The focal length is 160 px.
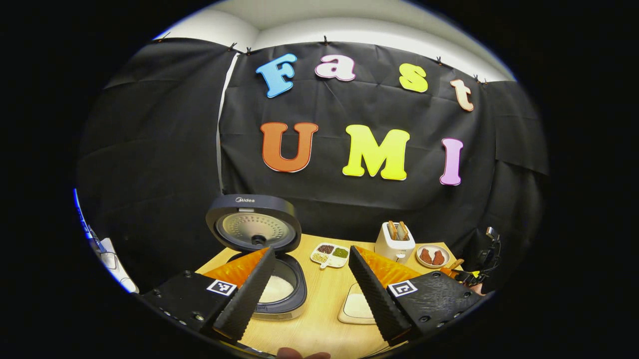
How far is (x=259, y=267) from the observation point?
0.097 metres

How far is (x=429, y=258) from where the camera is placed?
0.506 meters

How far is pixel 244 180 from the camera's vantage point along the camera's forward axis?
837mm

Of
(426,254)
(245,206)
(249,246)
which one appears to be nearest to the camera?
(245,206)

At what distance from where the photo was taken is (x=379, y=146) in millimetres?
731

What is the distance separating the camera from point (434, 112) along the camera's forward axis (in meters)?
0.628

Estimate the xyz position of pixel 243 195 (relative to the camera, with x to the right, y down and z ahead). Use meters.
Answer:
(-0.143, 0.031, 0.276)

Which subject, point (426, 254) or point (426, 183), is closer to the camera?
point (426, 254)

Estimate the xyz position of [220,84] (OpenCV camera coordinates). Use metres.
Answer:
(-0.607, -0.678, 0.660)

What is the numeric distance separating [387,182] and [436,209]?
13.62 inches

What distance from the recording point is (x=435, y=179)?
681mm

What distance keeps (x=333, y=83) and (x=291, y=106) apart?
27.1 cm

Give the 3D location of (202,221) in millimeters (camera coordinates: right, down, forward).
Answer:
(-697, 270, 739)

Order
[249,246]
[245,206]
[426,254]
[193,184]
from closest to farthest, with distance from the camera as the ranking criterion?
[245,206], [249,246], [426,254], [193,184]

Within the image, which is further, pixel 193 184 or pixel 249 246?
pixel 193 184

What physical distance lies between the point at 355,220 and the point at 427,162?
0.520 m

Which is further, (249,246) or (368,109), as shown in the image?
(368,109)

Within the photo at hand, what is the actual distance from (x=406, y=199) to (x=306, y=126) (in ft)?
2.213

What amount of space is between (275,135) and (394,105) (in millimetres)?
648

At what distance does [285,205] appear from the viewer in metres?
0.303

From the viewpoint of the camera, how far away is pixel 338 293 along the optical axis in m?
0.393

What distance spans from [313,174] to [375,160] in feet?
1.054

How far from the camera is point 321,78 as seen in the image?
0.703m
